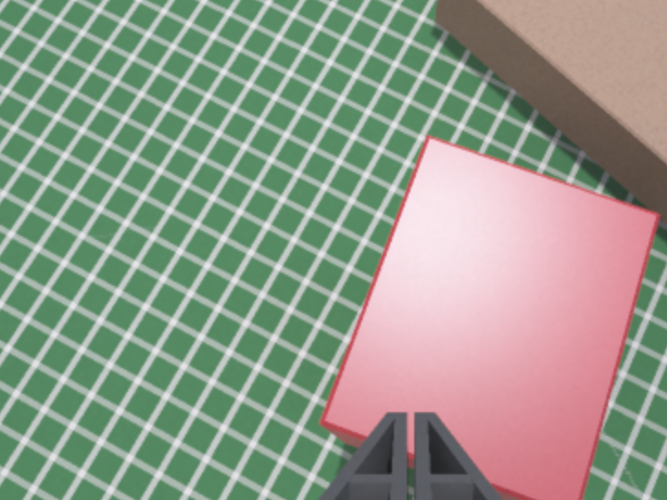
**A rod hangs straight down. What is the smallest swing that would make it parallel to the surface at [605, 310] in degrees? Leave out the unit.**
90

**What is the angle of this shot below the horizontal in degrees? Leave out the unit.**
76

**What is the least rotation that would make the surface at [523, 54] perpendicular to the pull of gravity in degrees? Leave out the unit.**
89

